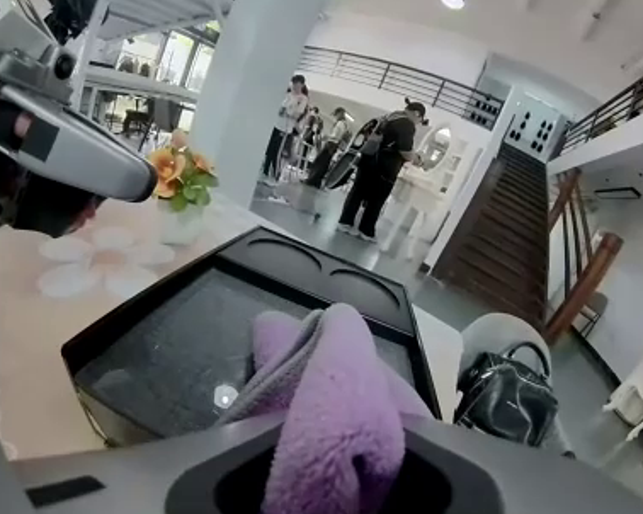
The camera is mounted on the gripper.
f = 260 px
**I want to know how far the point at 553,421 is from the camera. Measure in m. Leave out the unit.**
0.40

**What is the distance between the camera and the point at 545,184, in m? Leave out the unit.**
3.65

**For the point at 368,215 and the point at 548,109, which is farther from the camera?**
point at 548,109

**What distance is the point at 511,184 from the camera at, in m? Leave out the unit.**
3.51

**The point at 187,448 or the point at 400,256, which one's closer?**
point at 187,448

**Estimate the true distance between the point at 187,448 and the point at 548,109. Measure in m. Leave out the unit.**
7.21

